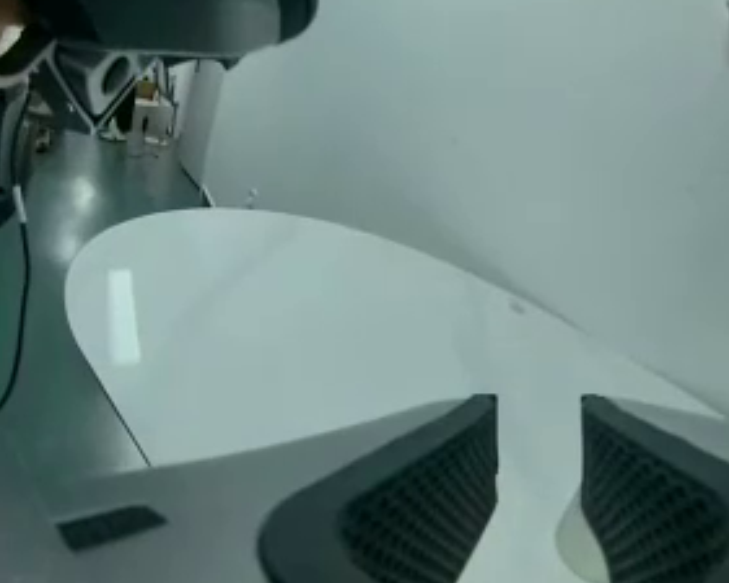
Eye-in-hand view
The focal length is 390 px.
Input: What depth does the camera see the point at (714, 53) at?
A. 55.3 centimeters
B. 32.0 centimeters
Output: B.
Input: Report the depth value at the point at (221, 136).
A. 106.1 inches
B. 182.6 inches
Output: A.
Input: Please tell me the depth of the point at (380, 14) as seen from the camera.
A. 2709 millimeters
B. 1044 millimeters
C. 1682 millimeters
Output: B.
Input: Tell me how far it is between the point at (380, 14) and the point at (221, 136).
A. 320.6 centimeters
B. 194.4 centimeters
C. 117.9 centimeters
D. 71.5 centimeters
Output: B.
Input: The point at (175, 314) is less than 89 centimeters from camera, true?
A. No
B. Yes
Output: B.
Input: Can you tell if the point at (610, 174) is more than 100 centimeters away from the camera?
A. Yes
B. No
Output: B.
